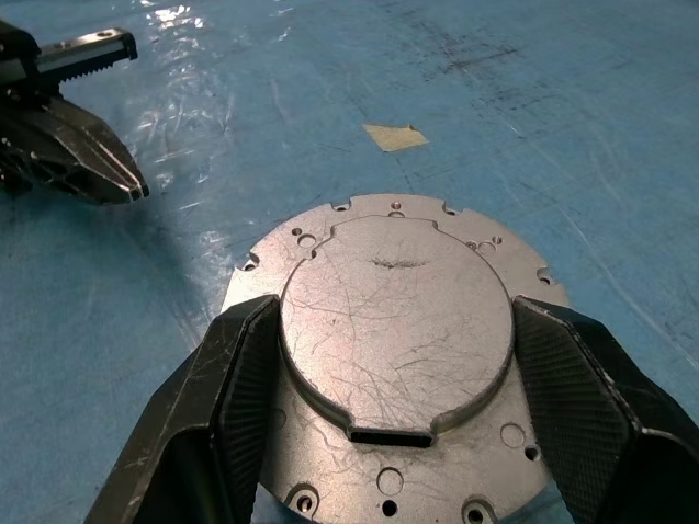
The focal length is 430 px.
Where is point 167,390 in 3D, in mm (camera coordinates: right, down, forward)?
(-29, 20, 67)

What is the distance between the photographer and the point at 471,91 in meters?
0.260

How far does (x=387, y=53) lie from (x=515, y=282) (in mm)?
238

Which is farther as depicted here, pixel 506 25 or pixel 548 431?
pixel 506 25

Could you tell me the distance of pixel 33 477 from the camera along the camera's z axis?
0.131 meters

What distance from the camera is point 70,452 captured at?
13.5 centimetres

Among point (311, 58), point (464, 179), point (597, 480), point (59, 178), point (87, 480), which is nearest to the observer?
point (597, 480)

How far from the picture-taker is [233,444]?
67 mm

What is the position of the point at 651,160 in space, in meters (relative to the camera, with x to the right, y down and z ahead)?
(0.147, -0.049, 0.211)

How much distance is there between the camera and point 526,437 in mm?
87

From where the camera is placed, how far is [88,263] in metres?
0.183

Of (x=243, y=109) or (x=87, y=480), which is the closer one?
(x=87, y=480)

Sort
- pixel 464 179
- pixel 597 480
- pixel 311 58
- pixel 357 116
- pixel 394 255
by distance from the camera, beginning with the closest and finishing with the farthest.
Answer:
pixel 597 480
pixel 394 255
pixel 464 179
pixel 357 116
pixel 311 58

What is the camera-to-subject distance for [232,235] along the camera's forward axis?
19.0 cm

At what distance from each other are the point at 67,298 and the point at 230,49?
20.5 cm

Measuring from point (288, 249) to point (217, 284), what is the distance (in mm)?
68

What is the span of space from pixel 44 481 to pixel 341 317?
11.2 centimetres

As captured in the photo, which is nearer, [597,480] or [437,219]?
[597,480]

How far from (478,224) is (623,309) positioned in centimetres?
7.8

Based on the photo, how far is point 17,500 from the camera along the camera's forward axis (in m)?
0.127

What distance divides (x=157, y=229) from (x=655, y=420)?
0.620ft

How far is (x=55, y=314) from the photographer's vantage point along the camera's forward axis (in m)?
0.168

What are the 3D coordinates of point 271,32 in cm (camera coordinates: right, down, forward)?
(-5.6, -16.7, 31.2)
